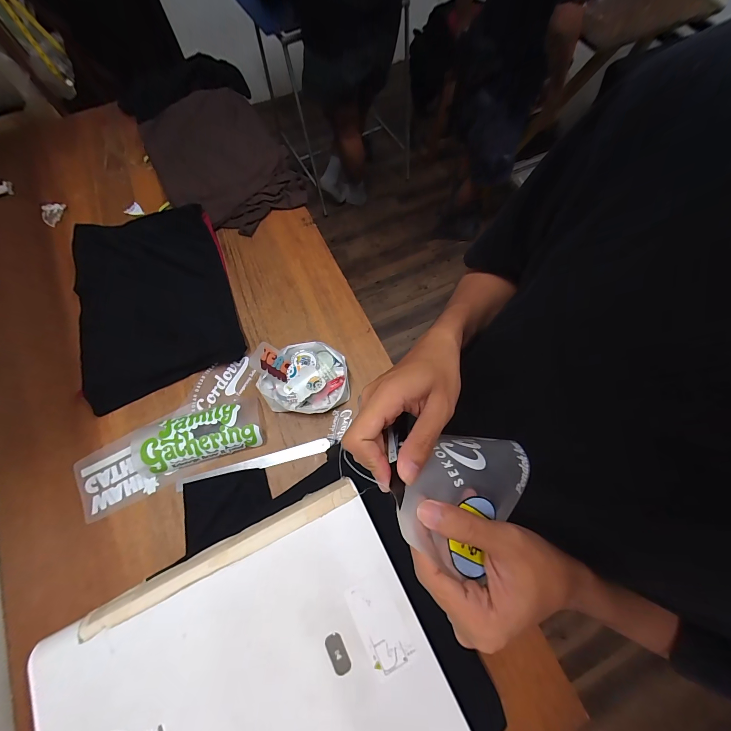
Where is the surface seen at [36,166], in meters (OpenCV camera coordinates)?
(-1.029, -0.621, 0.984)

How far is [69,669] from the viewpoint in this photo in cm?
42.6

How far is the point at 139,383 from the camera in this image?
74.1cm

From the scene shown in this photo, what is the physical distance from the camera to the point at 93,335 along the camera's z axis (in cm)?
76.6

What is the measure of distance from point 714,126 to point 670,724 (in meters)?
2.009

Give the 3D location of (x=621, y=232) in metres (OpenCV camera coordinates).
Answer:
(0.252, -0.131, 0.310)

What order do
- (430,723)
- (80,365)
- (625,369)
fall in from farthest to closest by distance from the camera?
(80,365)
(430,723)
(625,369)

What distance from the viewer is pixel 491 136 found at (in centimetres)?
125.4

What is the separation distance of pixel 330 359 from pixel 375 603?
48.0cm

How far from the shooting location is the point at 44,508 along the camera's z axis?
0.663m

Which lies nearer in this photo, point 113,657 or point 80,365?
point 113,657

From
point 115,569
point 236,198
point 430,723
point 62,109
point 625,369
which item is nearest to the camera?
point 625,369

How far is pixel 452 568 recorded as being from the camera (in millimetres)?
206

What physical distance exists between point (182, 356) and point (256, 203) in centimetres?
47.5

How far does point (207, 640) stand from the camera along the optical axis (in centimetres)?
44.1

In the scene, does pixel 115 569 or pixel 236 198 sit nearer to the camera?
pixel 115 569

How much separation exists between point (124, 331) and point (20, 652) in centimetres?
64.0

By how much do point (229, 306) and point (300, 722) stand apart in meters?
0.786

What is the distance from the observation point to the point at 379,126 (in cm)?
195.7

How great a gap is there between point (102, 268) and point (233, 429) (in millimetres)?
564

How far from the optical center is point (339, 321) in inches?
32.09

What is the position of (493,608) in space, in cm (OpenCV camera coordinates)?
(7.5, 14.3, 18.5)

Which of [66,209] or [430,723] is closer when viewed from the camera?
[430,723]
